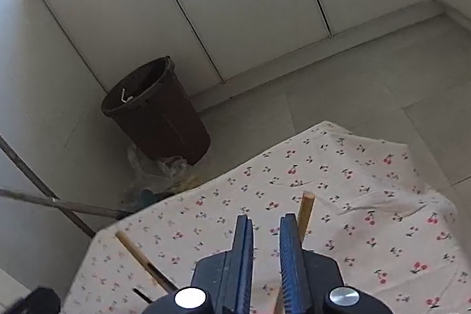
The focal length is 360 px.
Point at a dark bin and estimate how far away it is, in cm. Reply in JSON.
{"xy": [151, 107], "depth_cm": 96.3}
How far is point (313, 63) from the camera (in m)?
1.258
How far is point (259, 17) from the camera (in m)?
1.122
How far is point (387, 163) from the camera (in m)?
0.505
